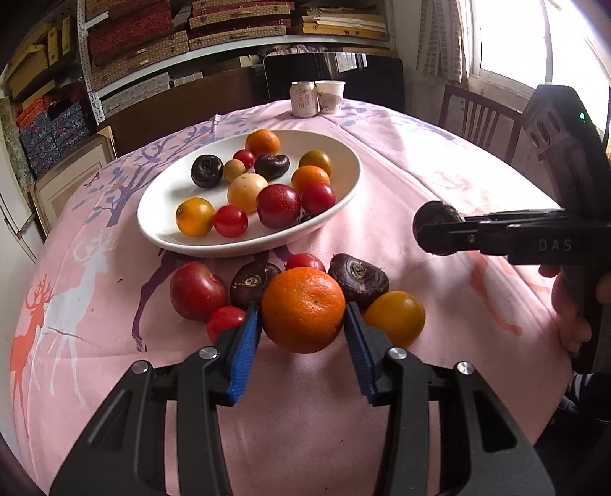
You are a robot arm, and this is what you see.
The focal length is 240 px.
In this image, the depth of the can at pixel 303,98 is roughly 46.9 cm.
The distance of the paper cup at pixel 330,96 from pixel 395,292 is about 52.4 cm.
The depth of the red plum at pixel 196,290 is 13.8 cm.
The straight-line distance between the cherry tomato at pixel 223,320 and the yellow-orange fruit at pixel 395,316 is 9.9 cm.
